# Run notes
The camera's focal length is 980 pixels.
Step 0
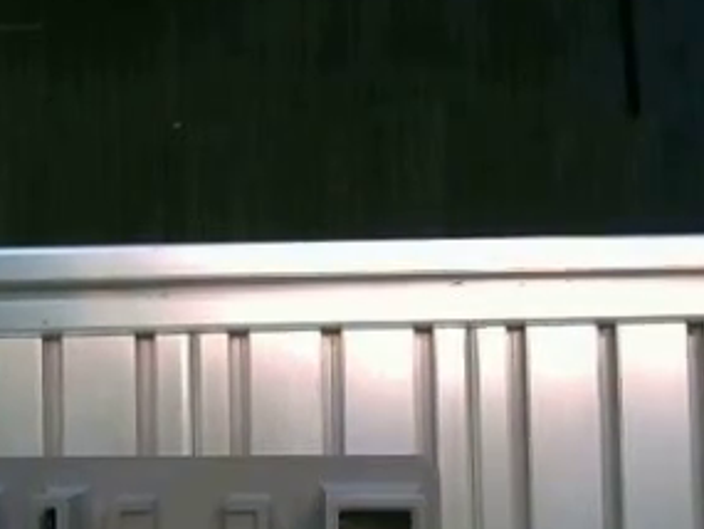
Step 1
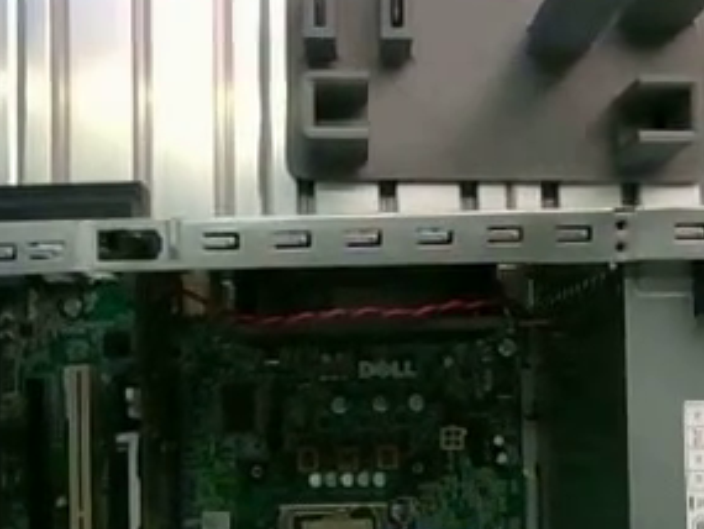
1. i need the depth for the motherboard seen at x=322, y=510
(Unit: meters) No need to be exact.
0.44
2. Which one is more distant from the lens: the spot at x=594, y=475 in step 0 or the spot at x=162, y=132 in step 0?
spot at x=162, y=132 in step 0
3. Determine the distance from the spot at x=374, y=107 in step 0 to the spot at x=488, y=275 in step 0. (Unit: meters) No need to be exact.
0.87
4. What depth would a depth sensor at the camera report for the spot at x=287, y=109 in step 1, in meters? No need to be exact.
0.48
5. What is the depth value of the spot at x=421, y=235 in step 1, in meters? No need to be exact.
0.31
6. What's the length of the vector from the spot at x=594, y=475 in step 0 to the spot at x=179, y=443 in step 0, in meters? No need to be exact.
0.18
